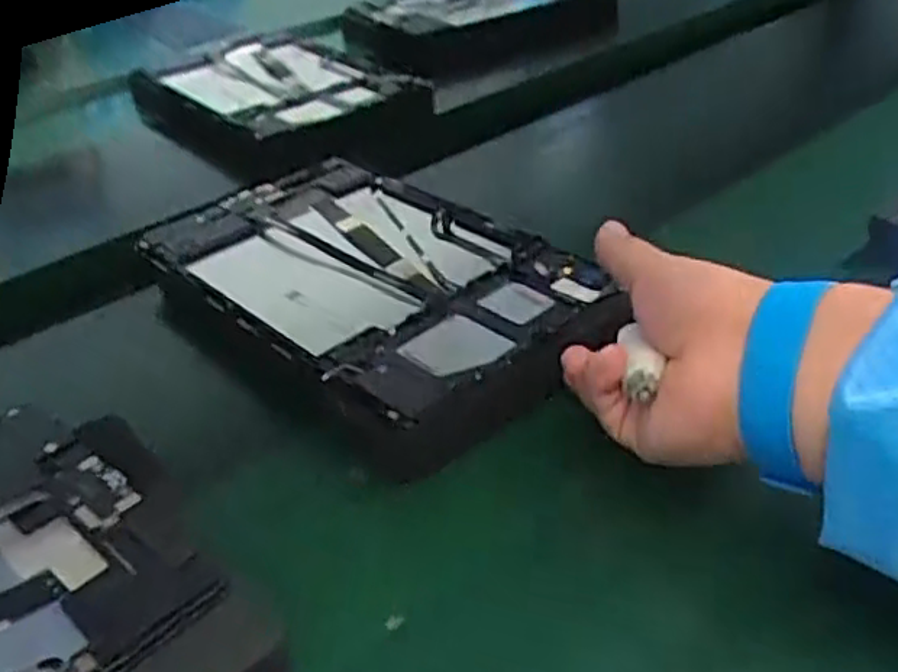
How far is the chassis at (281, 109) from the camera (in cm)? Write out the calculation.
Endpoints: (129, 76), (433, 109)
Physical size ~ 25.5 cm
Apparent size = sqrt((433 - 129)**2 + (109 - 76)**2) = 306 px
Focal length ~ 880 px
Depth = focal length * physical size / apparent size = 880 * 25.5 / 306 = 73.3 cm
